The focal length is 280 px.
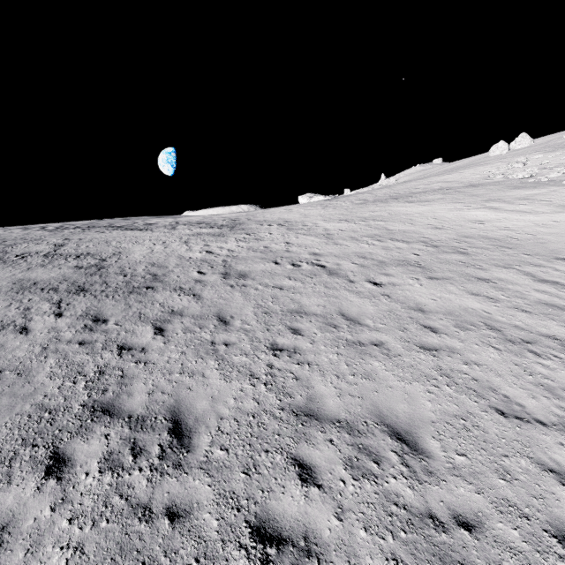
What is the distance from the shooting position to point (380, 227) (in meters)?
19.9

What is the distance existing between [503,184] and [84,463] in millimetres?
33499

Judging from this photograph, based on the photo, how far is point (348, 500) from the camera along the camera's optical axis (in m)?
4.25

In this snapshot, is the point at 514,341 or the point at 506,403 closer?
the point at 506,403

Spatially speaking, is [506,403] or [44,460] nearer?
[44,460]

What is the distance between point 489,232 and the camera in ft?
53.0

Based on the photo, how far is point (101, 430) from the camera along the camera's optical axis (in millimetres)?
5355

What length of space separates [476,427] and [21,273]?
1936cm

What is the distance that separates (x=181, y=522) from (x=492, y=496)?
15.2 ft

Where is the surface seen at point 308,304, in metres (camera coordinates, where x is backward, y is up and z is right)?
(-10.14, -0.78, 0.93)

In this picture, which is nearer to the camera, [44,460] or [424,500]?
[424,500]

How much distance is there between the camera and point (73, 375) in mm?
6766

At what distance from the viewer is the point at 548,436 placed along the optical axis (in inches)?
206

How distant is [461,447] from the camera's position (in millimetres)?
5043

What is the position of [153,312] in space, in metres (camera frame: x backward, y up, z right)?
(-9.83, -1.03, -4.50)

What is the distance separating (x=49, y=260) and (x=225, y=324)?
1428 centimetres

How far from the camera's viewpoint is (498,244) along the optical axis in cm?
1459

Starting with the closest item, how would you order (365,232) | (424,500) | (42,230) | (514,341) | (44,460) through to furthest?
(424,500) < (44,460) < (514,341) < (365,232) < (42,230)

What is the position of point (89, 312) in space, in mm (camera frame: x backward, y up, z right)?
(-9789, -1055, -6684)

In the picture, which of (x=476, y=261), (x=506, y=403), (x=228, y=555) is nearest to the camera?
(x=228, y=555)

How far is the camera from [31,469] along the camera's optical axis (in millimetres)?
4660

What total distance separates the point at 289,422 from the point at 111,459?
3143 mm

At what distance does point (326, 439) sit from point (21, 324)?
10.1 metres
